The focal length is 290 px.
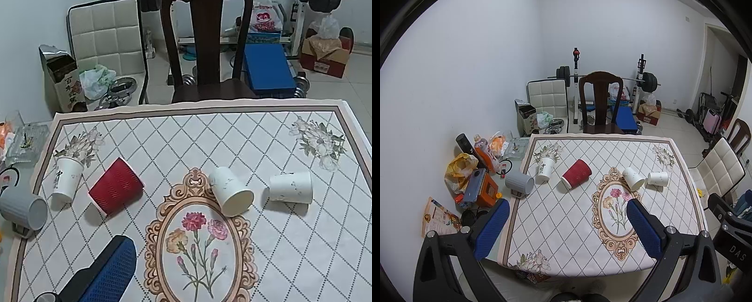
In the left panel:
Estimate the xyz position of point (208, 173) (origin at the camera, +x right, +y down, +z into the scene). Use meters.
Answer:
(0.051, 0.053, 0.664)

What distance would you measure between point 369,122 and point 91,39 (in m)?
1.866

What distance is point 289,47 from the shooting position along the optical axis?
221.5cm

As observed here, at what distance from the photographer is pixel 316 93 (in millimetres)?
1974

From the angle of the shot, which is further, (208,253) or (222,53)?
(222,53)

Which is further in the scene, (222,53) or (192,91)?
(222,53)

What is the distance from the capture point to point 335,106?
78.3cm

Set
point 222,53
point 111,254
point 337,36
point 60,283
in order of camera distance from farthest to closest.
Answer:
point 222,53 → point 337,36 → point 60,283 → point 111,254

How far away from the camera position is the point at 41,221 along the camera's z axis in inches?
23.81

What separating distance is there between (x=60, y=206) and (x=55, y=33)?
1.012m

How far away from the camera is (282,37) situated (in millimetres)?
2156

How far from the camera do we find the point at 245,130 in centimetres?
74.8

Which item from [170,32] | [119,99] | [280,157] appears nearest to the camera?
[280,157]

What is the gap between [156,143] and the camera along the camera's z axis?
0.747 metres

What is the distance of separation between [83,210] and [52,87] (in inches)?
33.84

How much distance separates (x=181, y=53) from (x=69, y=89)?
4.666 ft

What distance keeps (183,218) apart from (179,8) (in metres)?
2.090

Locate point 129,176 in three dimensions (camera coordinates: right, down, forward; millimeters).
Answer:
(-119, 52, 594)

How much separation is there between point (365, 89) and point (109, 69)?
193.1cm

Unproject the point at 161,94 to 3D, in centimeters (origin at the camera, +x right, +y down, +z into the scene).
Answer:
(-18.5, -40.1, 204.8)

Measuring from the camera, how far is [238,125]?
29.99 inches

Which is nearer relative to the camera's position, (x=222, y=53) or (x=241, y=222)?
(x=241, y=222)

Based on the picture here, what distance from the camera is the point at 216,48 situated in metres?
1.324
